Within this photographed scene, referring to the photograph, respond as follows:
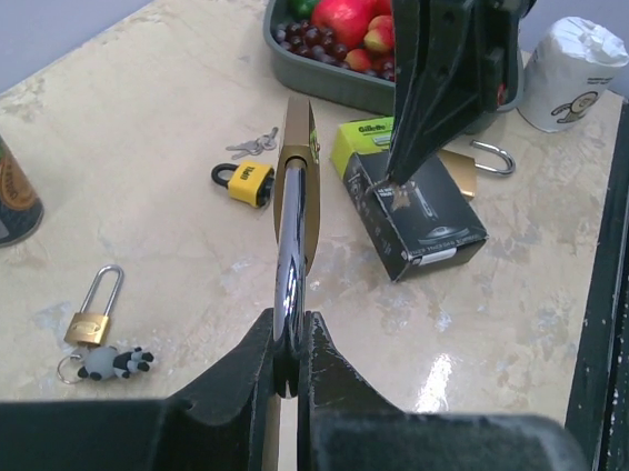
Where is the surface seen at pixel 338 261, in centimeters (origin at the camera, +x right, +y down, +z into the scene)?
(2.5, 2.8, 45.5)

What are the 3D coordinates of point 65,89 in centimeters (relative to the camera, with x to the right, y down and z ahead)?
(-30.2, -17.7, 52.7)

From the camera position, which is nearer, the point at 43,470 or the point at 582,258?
the point at 43,470

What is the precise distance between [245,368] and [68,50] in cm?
62.0

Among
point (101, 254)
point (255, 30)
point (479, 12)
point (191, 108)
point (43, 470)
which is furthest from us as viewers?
point (255, 30)

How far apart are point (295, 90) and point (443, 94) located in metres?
0.337

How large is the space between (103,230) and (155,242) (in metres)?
0.052

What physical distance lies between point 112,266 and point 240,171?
15.9cm

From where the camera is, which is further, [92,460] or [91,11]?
[91,11]

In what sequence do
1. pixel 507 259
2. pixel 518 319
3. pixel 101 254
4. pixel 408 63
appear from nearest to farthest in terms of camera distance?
pixel 408 63, pixel 101 254, pixel 518 319, pixel 507 259

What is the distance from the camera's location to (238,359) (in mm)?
99

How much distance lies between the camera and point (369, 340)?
0.413m

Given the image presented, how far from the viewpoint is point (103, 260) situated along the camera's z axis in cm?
41.4

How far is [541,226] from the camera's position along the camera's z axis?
20.89 inches

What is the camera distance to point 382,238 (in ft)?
1.459

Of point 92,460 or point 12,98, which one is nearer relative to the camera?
point 92,460

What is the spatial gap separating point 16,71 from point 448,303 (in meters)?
0.564

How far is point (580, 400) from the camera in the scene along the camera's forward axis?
1.354 feet

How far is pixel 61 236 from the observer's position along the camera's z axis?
1.378ft

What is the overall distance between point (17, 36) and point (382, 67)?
0.441 meters

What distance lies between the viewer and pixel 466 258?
461mm

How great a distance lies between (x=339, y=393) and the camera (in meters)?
0.080

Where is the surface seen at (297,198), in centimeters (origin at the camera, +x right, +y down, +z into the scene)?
(-0.5, -1.1, 13.5)
